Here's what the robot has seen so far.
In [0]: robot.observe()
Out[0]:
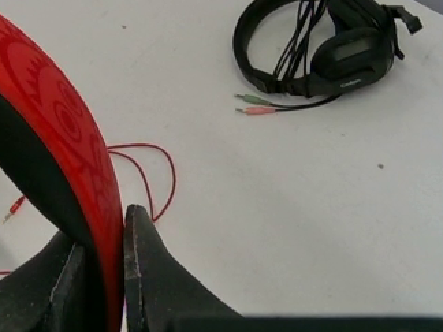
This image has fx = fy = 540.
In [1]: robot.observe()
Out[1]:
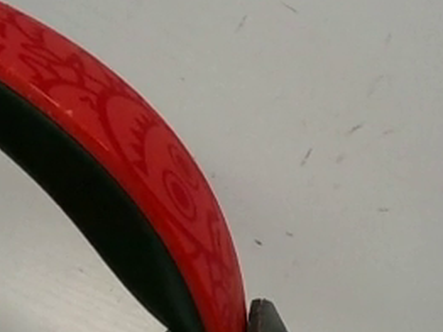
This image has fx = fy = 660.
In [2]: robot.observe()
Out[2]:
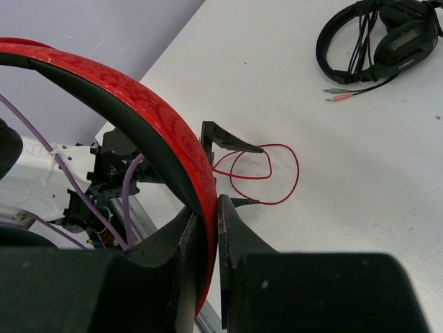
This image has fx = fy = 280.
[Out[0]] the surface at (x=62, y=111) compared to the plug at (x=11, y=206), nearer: the surface at (x=62, y=111)
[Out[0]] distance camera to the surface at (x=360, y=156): 25 inches
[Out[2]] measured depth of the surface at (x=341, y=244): 17 inches
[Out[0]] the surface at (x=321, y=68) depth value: 25 inches
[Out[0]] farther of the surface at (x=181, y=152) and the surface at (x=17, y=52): the surface at (x=181, y=152)
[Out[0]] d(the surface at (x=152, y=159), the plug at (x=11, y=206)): 7 inches
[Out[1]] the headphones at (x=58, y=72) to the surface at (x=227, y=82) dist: 14 inches
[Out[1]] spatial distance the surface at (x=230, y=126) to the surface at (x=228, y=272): 13 inches
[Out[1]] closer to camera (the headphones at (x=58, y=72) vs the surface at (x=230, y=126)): the headphones at (x=58, y=72)
